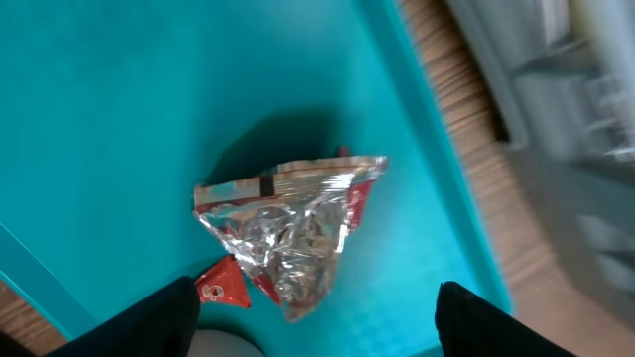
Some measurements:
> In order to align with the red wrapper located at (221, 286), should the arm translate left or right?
left
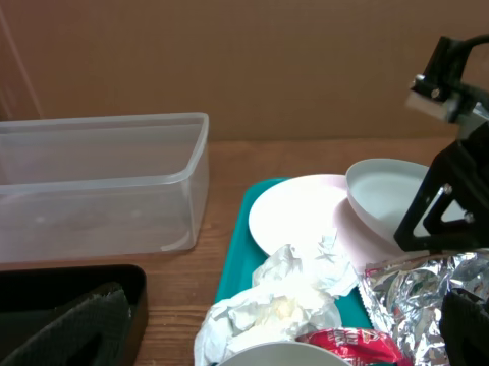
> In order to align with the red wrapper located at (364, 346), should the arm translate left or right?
right
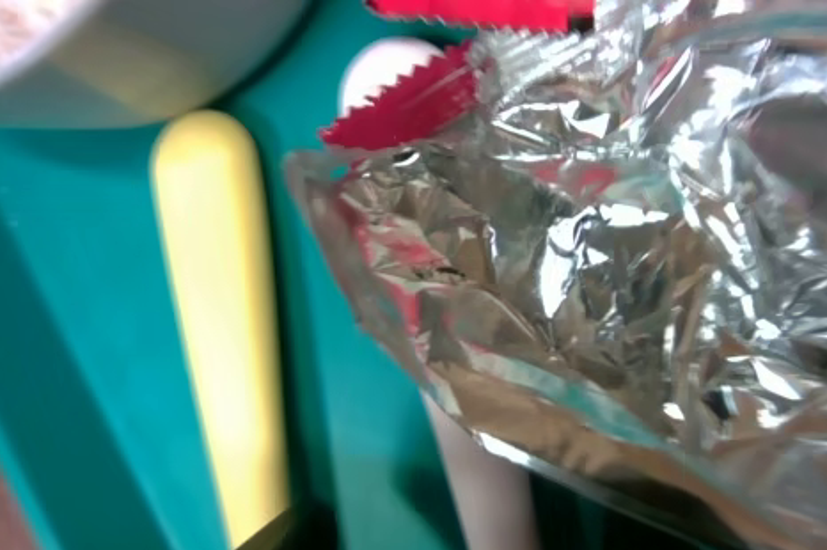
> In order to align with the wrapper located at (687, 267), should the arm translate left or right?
right
